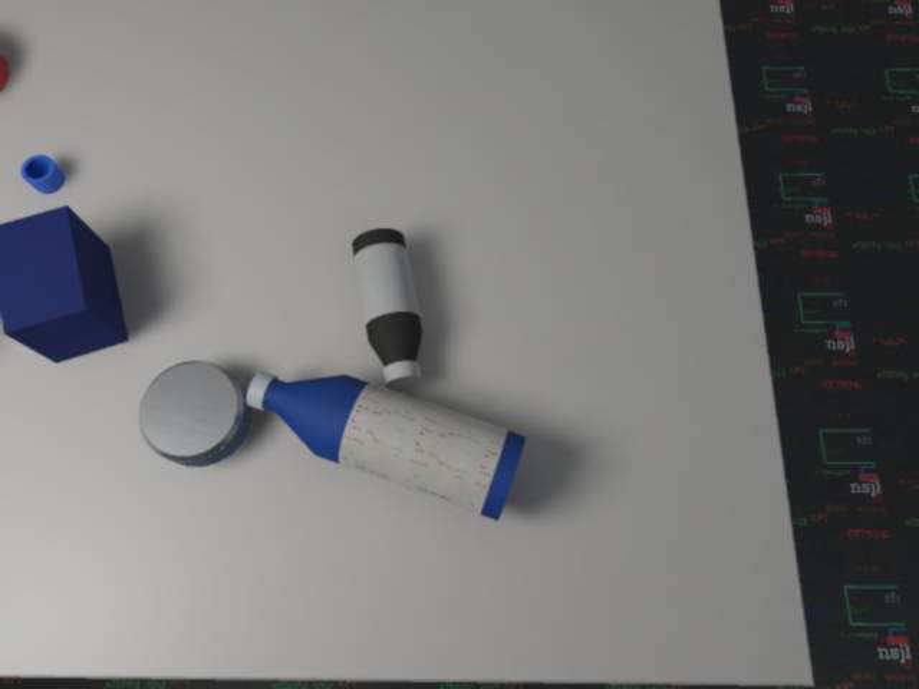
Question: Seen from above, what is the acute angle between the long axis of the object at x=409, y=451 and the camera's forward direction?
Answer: 72°

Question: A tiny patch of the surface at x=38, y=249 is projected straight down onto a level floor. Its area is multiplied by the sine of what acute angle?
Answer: 90°

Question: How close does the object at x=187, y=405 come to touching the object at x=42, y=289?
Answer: 6 cm

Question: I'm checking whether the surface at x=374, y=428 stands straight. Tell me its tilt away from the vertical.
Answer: 82°

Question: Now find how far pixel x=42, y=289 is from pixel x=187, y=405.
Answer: 14 cm

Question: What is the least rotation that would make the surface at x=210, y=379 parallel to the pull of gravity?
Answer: 90°

